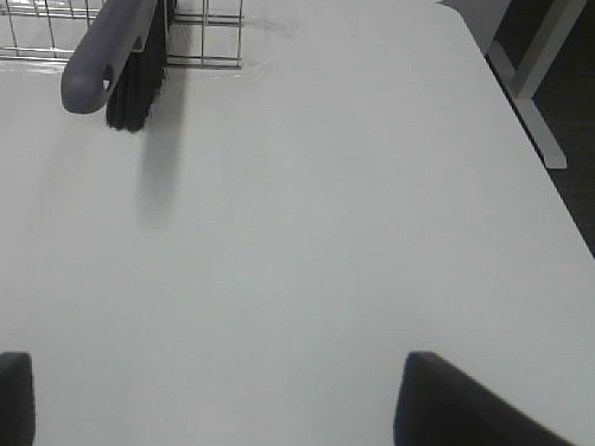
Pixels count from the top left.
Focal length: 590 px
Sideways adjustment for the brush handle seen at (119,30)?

Left by 5.7 cm.

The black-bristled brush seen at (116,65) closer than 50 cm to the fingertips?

Yes.

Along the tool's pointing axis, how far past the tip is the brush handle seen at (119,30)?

About 31.7 cm.

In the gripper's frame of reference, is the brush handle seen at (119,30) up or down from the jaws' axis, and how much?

Up by 6.2 cm.

